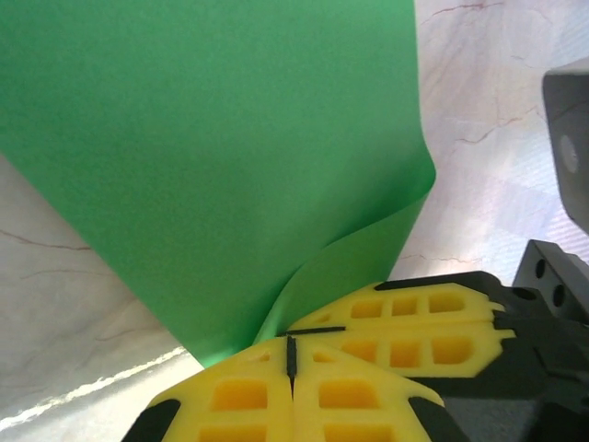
* **point [211, 236] camera depth (mm):** 84
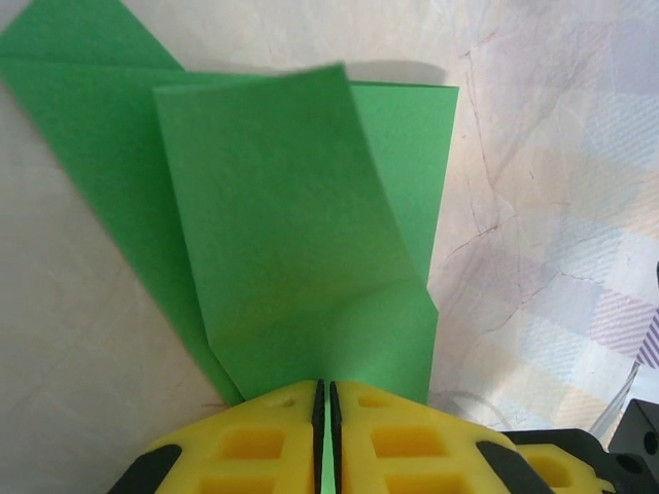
* **point [271, 387] camera depth (mm):** 84
